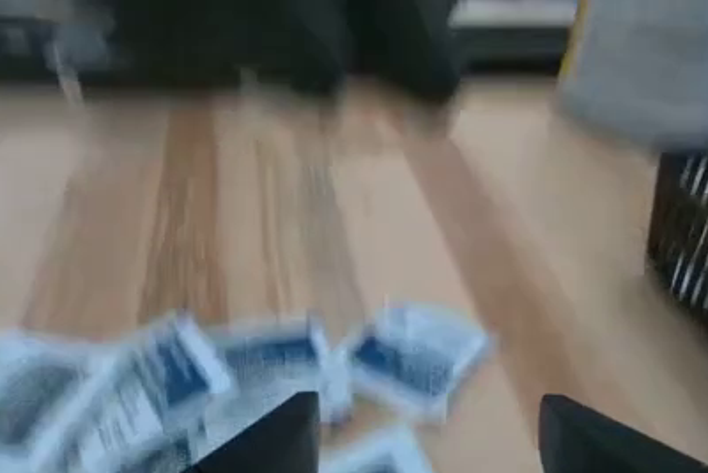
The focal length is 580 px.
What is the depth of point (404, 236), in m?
0.270
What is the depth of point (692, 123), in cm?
34.1
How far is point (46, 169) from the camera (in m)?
0.296
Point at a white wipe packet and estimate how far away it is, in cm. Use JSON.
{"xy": [416, 351], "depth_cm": 21.4}
